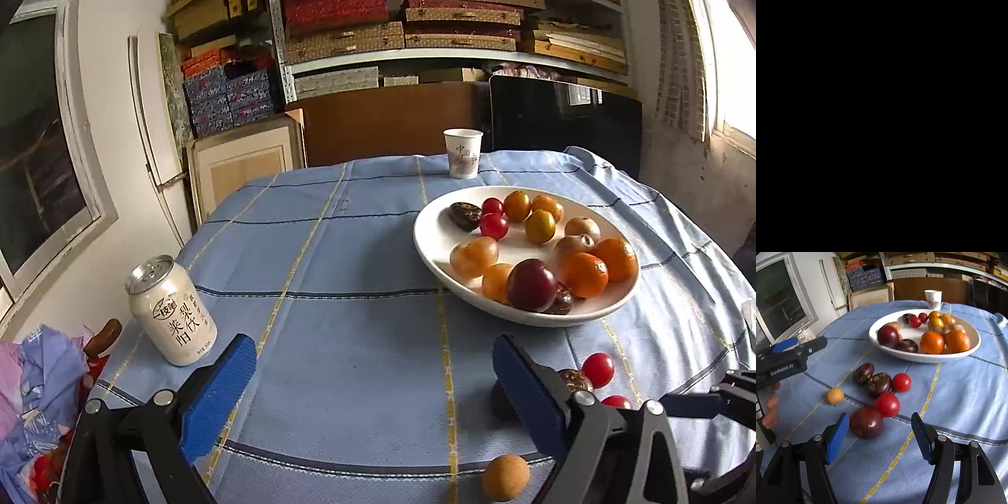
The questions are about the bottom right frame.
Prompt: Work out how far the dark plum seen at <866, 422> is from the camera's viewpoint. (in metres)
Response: The distance from the camera to the dark plum seen at <866, 422> is 0.120 metres.

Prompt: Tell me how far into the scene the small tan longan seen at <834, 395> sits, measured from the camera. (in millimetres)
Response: The small tan longan seen at <834, 395> appears at a camera distance of 172 millimetres.

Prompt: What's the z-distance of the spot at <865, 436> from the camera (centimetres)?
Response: In this image, the depth of the spot at <865, 436> is roughly 11.8 centimetres.

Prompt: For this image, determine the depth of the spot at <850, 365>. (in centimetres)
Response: From where the picture was taken, the spot at <850, 365> is about 25.0 centimetres away.

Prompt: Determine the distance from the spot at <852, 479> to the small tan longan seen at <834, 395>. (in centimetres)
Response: The straight-line distance between the spot at <852, 479> and the small tan longan seen at <834, 395> is 12.3 centimetres.

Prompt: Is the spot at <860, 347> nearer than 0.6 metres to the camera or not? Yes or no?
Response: yes

